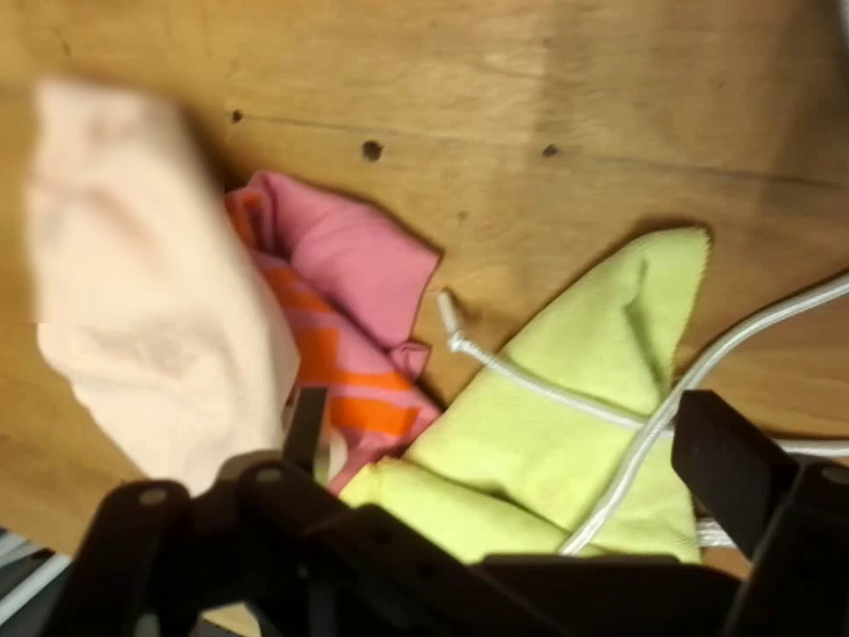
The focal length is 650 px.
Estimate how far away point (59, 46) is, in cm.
33.1
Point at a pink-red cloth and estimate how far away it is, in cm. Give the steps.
Position in the image: (346, 266)
Edge pixels: (316, 188), (409, 442)
Span in the image = √((409 - 316)² + (442 - 188)²) = 270 px
Physical span ≈ 13.9 cm
Depth = focal length × physical span / span in the image = 650 × 13.9 / 270 = 33.5 cm
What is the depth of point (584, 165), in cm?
25.4
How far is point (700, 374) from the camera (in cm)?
26.9
